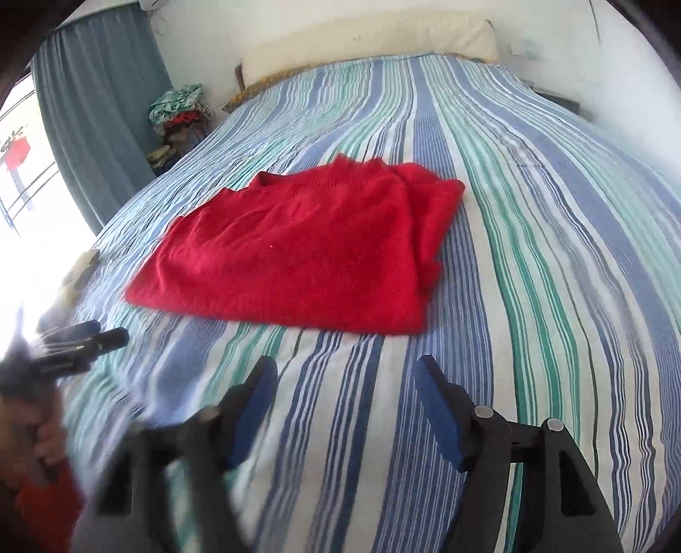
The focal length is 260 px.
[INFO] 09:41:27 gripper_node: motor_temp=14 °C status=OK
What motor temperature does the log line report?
14 °C
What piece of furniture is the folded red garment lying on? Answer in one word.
Bed
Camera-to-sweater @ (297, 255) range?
Around 20.1 centimeters.
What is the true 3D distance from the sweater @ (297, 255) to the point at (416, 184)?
Around 13.0 centimeters.
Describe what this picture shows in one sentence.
A folded red sweater lies on a bed with a blue, green and white striped cover, with black gripper jaws in the foreground and a blue-grey curtain by a bright window.
